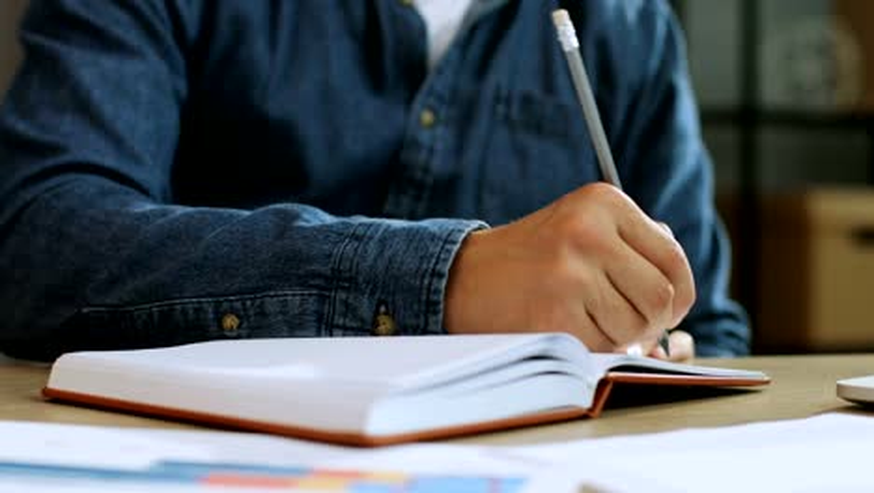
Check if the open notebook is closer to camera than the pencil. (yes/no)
Yes
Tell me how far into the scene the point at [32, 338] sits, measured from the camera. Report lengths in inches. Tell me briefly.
Somewhere near 39.3 in.
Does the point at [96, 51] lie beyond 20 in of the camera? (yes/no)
Yes
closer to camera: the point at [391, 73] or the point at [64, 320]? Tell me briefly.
The closer one is the point at [64, 320].
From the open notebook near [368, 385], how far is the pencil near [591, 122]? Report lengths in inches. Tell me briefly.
About 10.2 in.
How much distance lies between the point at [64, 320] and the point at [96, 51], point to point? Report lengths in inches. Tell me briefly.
I'd say 6.7 in.
